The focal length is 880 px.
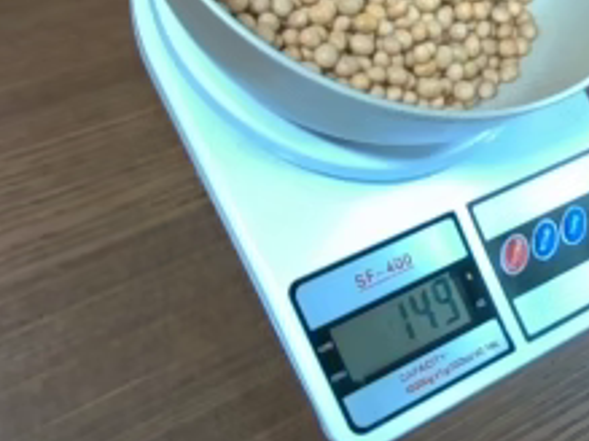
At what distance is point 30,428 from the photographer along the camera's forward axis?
0.928ft

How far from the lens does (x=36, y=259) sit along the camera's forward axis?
0.30 m

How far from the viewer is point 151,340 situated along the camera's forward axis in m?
0.30

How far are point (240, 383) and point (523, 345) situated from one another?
100mm

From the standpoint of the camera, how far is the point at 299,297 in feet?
0.94

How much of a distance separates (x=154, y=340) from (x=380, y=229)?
82mm

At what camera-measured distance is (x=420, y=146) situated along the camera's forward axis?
291 mm

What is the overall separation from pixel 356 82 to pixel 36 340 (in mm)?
128

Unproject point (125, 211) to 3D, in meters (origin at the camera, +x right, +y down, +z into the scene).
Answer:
(-0.054, -0.003, 0.309)

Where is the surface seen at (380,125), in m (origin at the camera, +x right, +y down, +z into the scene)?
(0.024, -0.026, 0.241)

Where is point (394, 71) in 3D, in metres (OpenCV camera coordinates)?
(0.032, -0.046, 0.274)

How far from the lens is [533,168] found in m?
0.32

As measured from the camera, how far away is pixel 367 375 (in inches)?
11.41

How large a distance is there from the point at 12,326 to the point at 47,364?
0.62 inches

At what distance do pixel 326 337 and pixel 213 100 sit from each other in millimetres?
84

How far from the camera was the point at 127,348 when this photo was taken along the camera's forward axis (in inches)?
11.63

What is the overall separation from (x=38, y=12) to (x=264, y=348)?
13.9 centimetres

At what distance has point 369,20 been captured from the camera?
27.6 cm
